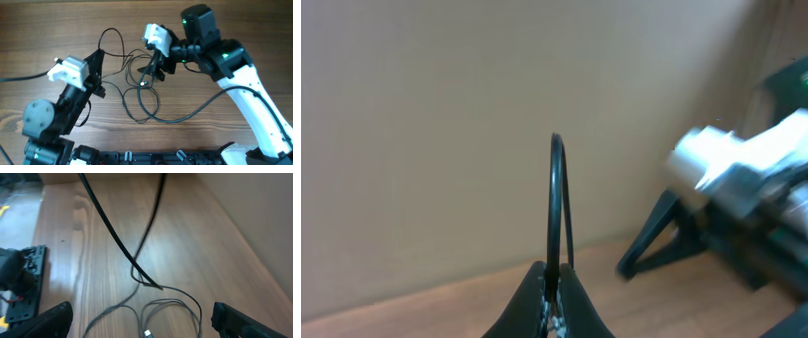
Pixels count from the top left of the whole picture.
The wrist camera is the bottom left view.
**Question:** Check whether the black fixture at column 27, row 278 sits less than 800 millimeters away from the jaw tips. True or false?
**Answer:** true

